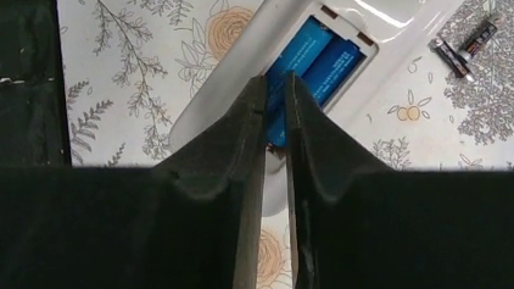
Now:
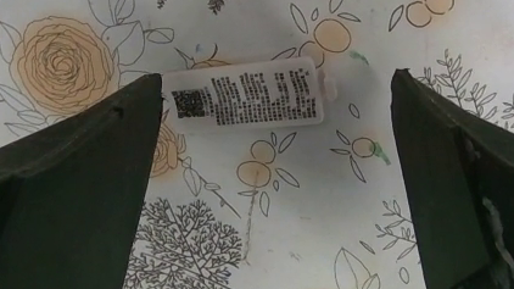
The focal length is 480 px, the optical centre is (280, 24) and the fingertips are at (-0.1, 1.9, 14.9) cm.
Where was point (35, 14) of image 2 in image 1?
[243, 4]
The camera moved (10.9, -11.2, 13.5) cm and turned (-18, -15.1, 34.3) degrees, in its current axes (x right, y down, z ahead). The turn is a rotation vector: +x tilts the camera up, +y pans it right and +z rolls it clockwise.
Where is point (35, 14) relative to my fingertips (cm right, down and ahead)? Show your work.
In image 1: (243, 4)
Lens distortion: small
With the camera's turn undone = (243, 4) rotated by (18, 15.1, -34.3) degrees = (313, -159)
Disparity in x = 313 - 35 = 278 px
Pixels from centre = 313 - 280 = 33 px
Depth = (focal length * move right - pixels from centre * move ahead) / disparity = (480 * 10.9 - 33 * 13.5) / 278 = (5232 - 445.5) / 278 = 4786.5 / 278 = 17.2 cm
Right of the camera = (x - centre x) * depth / focal length = (35 - 280) * 17.2 / 480 = -8.8 cm
Down from the camera = (y - centre y) * depth / focal length = (14 - 24) * 17.2 / 480 = -0.4 cm
Offset = (right, down, depth) - fingertips = (-8.8, -0.4, 17.2) - (-0.1, 1.9, 14.9) = (-8.7, -2.3, 2.3) cm
Between the fingers? no
